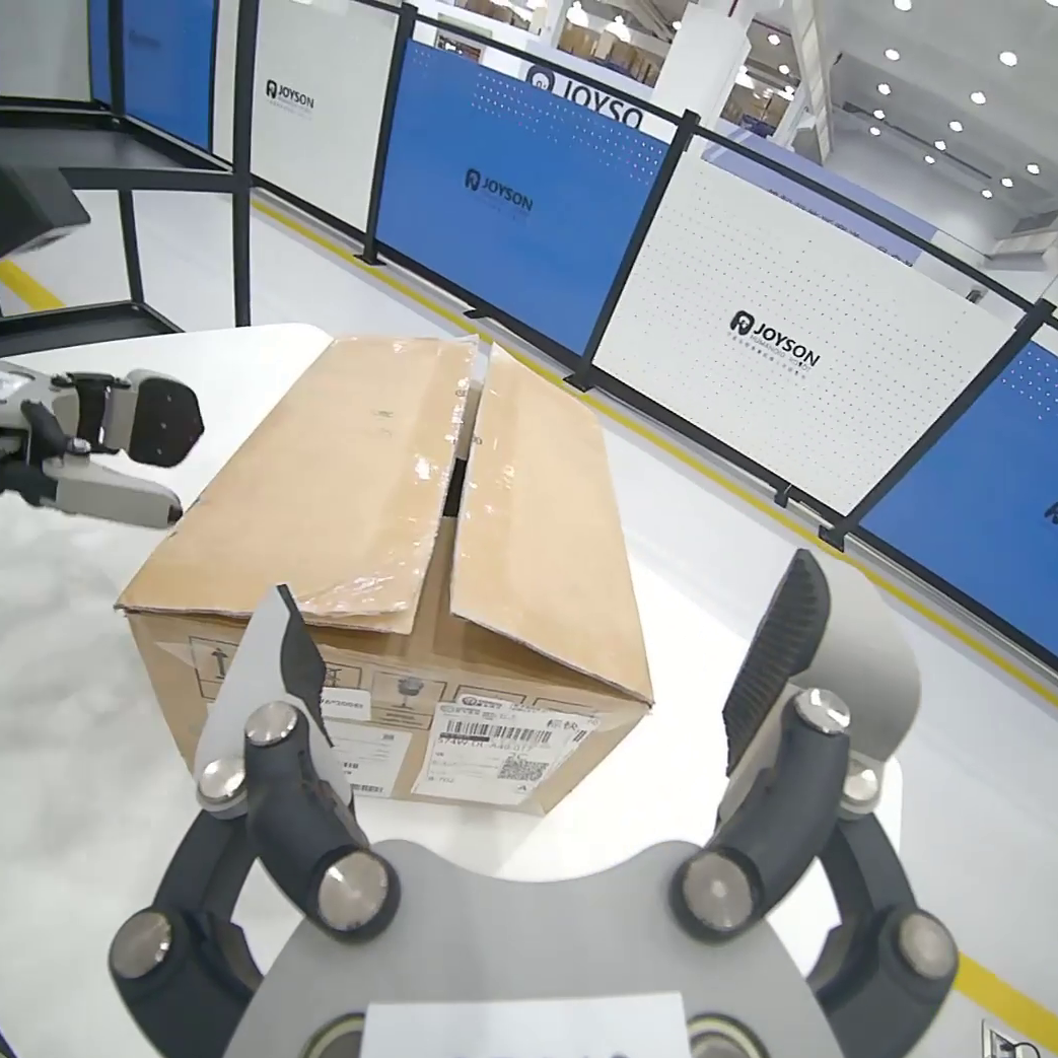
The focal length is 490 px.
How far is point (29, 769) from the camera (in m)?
0.277
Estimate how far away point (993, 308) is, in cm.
167.7
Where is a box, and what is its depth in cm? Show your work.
Pixel: (448, 645)
Edges: (160, 544), (632, 589)
Apparent size = √((632 − 160)² + (589 − 544)²) = 474 px
True size ≈ 24.0 cm
Depth = focal length × true size / apparent size = 490 × 24.0 / 474 = 24.8 cm
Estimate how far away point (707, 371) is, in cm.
227.7
